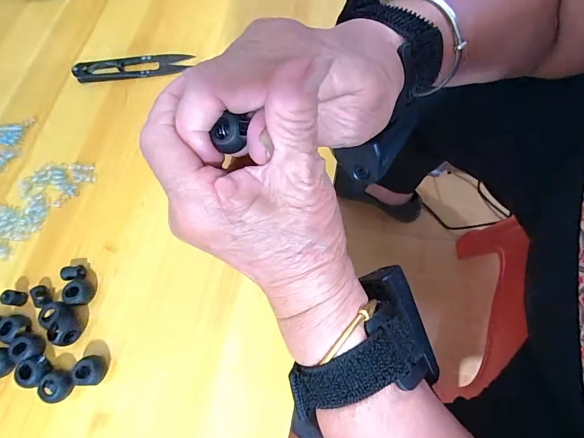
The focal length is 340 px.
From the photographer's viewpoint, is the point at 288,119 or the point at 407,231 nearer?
the point at 288,119

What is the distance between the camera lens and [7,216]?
0.813 feet

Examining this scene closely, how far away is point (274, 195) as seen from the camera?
13.8cm

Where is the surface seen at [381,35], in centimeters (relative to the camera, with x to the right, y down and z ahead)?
(4.5, -9.2, 16.9)

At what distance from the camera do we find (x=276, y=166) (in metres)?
0.135

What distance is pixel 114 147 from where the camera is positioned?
26.1 cm

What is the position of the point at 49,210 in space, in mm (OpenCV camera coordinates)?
(-176, -6, 247)

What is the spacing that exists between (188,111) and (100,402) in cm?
18.0

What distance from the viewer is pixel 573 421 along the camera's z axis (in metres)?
0.269

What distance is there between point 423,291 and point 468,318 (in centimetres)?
9.5

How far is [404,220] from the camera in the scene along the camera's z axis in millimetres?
709

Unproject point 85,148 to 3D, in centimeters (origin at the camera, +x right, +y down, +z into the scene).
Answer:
(-16.0, -5.5, 26.3)

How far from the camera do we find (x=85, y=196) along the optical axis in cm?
24.8

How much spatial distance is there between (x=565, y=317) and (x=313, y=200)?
32.8 cm

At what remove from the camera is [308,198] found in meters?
0.138

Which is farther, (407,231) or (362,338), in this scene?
(407,231)

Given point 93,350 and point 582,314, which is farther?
point 93,350

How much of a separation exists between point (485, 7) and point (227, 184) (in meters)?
0.213

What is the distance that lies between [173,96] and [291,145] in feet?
0.186

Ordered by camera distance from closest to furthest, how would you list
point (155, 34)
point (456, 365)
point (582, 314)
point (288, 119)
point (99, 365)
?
point (288, 119) → point (582, 314) → point (99, 365) → point (155, 34) → point (456, 365)

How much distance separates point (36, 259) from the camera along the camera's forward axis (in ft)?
0.776

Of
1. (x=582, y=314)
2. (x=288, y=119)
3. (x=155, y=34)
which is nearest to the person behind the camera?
(x=288, y=119)
